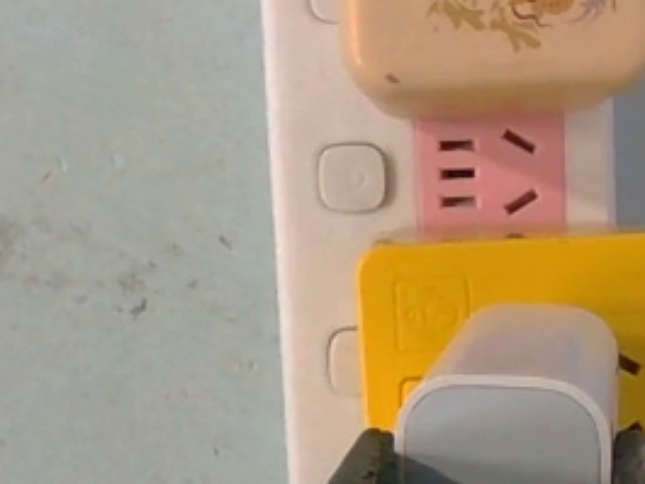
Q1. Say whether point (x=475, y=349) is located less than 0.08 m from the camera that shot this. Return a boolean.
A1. False

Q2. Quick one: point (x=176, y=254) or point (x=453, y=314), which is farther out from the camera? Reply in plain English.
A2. Point (x=176, y=254) sits farther back.

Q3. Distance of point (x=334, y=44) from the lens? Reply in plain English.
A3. It's 0.241 m away.

